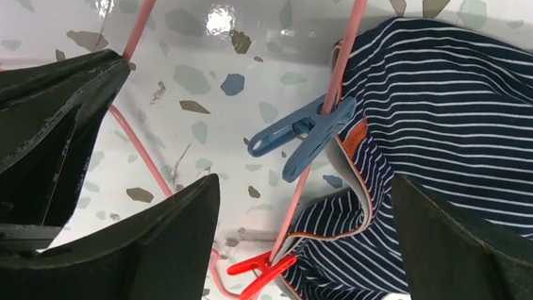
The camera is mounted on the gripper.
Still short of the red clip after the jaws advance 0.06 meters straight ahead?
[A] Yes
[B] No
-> B
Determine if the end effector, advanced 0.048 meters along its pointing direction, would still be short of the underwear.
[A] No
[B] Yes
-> B
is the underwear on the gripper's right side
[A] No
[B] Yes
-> B
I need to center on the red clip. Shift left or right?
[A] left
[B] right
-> A
